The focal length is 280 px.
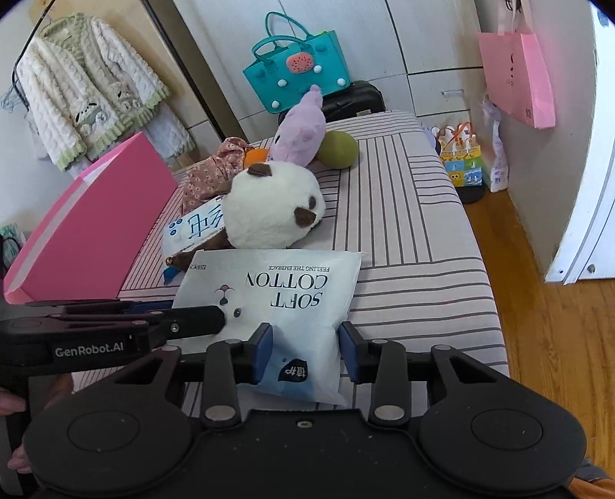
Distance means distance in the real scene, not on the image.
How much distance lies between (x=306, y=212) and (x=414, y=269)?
3.28 inches

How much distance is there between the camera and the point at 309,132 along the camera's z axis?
208 millimetres

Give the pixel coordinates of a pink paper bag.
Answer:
[519, 73]

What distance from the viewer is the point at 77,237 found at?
0.784 ft

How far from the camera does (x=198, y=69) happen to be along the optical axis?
1033 mm

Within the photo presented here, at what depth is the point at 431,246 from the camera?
19.0cm

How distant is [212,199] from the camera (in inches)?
12.22

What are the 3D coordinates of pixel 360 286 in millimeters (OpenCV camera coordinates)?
(38, 13, 190)

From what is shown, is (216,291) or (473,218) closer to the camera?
(216,291)

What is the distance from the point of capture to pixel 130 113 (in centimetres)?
87.2

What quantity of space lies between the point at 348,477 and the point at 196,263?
8.23 inches

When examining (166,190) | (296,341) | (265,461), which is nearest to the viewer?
(265,461)

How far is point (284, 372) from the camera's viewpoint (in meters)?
0.15

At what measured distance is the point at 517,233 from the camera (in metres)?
0.88

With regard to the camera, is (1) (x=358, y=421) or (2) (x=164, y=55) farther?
(2) (x=164, y=55)

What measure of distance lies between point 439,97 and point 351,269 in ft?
3.67

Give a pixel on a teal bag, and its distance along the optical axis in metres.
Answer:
(296, 65), 0.716 metres

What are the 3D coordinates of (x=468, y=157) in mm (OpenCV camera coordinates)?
(659, -438, 953)

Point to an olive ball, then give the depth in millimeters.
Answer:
[338,150], 263 millimeters
